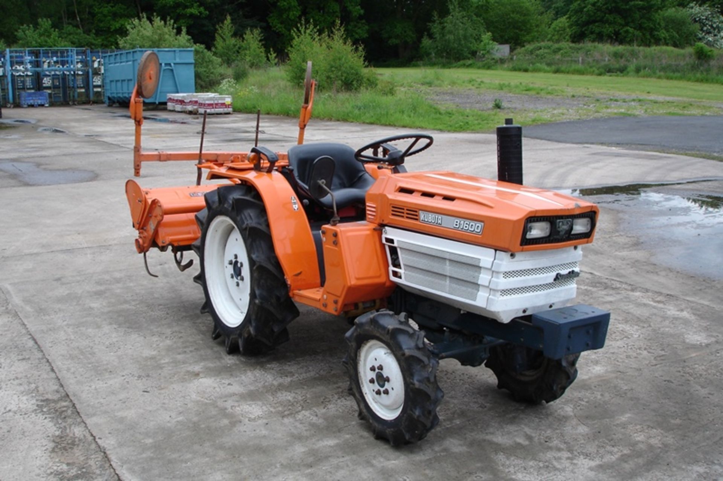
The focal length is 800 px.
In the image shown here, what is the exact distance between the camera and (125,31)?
177 ft

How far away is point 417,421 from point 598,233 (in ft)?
19.2

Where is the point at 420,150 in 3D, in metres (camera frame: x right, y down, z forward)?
(0.40, -0.60, 5.39)

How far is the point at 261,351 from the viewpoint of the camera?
520 centimetres

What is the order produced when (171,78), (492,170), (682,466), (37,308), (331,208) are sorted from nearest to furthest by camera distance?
(682,466) < (331,208) < (37,308) < (492,170) < (171,78)

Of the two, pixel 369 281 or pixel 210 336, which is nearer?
pixel 369 281

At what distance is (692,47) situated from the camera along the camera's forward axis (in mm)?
53656

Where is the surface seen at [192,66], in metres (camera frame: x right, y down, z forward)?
(-5.87, -6.08, 27.98)

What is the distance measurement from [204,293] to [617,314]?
317 centimetres

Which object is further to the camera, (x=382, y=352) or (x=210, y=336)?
(x=210, y=336)

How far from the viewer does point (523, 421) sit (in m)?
4.36

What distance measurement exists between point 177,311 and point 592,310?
11.2 ft

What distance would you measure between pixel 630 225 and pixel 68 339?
21.4 ft

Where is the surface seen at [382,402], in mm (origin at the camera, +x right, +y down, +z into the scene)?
(104, 827, 4082)

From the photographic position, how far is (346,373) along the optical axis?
4992mm

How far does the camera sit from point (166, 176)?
41.4 ft

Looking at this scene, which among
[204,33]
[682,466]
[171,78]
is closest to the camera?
[682,466]

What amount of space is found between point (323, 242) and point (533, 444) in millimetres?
1525

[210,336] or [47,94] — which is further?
[47,94]

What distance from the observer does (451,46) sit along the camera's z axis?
62656mm

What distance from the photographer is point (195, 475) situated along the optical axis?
373 centimetres

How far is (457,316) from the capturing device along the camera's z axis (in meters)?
4.17

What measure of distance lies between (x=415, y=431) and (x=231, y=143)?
1444cm
